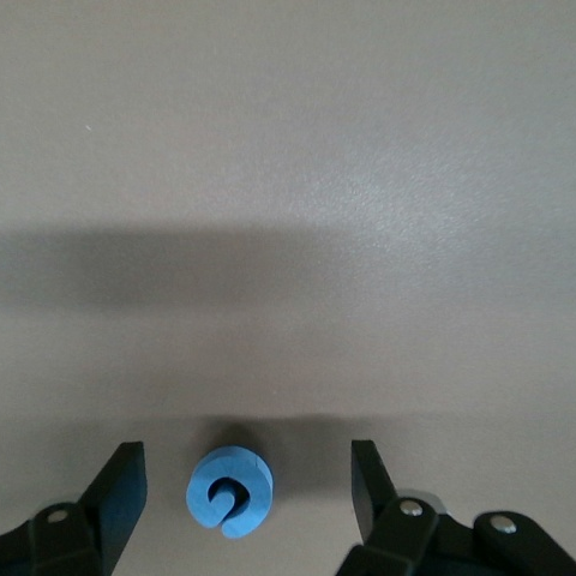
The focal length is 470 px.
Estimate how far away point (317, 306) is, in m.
0.17
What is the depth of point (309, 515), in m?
0.18
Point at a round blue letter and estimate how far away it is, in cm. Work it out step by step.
Position in the image: (231, 491)
Opposite edges: (193, 471), (269, 509)
Size in pixels = √((269 - 193)² + (509 - 471)²) = 85 px
True size ≈ 3.2 cm
Distance from the camera = focal length × true size / size in pixels = 470 × 3.2 / 85 = 17.7 cm
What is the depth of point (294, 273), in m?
0.17
